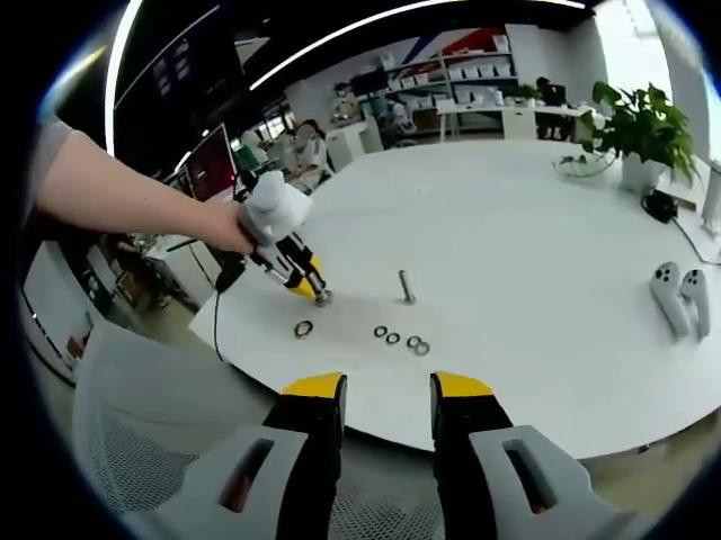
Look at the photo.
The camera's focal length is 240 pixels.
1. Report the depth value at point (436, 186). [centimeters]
Depth: 64.5 cm.
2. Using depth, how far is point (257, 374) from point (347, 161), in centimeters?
That's roughly 384.6 cm.
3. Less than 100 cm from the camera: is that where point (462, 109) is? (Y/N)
N
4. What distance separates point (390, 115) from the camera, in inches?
The depth is 150.3 in.
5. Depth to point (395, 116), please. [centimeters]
Point (395, 116) sits about 385.0 cm away.
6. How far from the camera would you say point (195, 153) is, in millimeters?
661 mm from the camera.
